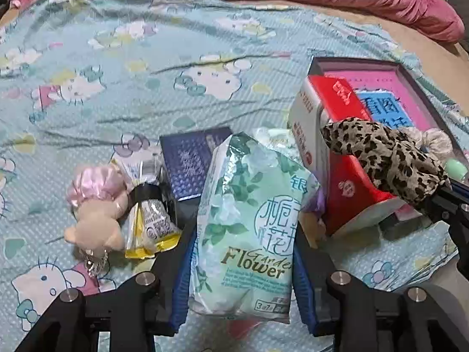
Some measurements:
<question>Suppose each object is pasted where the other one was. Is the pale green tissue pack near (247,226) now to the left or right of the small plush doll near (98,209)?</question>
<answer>Left.</answer>
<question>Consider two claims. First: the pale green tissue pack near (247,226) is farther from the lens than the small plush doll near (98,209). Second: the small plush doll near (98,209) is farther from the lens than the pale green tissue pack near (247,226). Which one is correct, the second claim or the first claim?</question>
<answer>The second claim.</answer>
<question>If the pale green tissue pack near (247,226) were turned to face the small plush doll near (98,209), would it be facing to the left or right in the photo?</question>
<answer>Left.</answer>
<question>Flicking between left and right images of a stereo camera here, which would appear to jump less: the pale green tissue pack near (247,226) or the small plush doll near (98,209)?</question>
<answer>The small plush doll.</answer>
